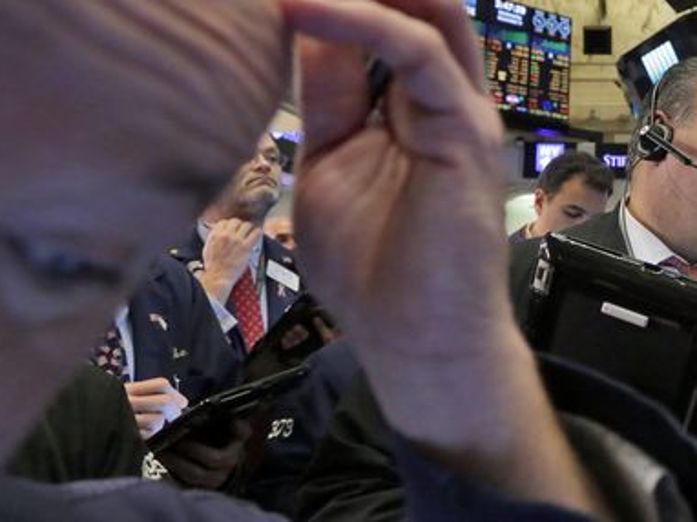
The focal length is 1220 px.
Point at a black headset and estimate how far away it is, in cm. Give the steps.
Location: (654, 132)
Edges: (650, 161), (659, 79)
Size in the image = sqrt((659 - 650)^2 + (161 - 79)^2) = 82 px
Physical size ≈ 9.8 cm
Depth = focal length * physical size / size in the image = 1220 * 9.8 / 82 = 145.8 cm
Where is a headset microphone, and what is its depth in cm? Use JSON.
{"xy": [690, 161], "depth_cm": 137.3}
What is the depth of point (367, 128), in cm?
67.0
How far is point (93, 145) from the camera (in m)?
0.576
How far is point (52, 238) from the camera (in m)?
0.587
